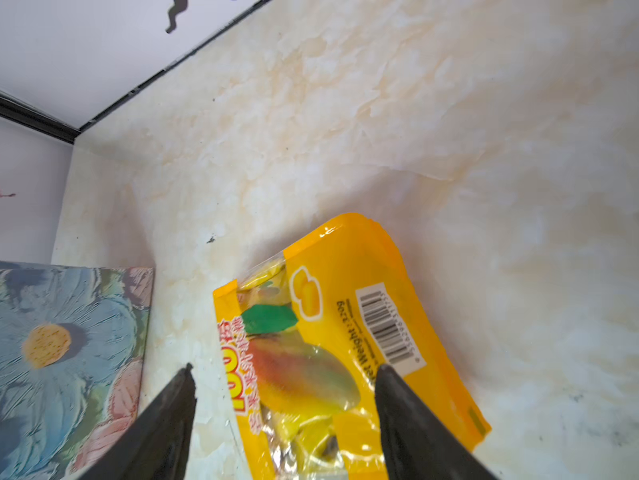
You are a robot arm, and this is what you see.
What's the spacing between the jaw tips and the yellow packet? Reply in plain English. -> 0.068 m away.
